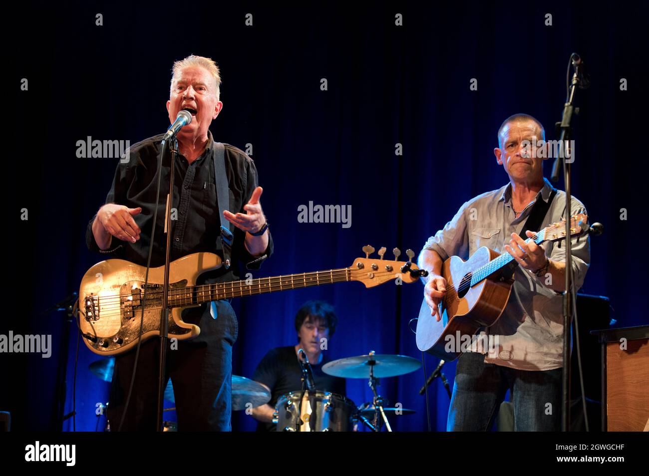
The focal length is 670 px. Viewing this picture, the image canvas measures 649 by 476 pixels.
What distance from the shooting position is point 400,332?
6.00 meters

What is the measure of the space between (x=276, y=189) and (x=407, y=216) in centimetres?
125

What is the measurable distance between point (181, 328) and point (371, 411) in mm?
2749

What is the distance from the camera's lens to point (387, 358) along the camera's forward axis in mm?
5137

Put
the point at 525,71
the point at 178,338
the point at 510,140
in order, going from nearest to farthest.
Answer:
the point at 178,338
the point at 510,140
the point at 525,71

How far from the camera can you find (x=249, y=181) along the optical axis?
3.40 m

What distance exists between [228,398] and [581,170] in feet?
13.5

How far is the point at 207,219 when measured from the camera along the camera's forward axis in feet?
10.5

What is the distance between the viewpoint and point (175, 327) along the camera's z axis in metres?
2.96

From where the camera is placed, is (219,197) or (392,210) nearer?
(219,197)

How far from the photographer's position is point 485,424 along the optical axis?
10.6 feet

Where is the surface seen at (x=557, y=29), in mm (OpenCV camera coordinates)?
(2074, -1857, 5973)

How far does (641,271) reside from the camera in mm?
5574

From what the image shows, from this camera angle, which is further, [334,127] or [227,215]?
[334,127]

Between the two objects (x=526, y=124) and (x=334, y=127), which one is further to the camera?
(x=334, y=127)

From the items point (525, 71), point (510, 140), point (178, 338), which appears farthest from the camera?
point (525, 71)

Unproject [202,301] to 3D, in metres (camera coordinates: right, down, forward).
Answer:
(-0.56, 0.29, 3.06)

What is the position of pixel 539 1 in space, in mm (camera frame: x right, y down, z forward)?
(1941, -2130, 6055)

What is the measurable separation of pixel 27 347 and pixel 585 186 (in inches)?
202

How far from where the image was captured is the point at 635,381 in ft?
10.0

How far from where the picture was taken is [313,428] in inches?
201

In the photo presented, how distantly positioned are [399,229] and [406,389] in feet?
4.70

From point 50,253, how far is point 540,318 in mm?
4611
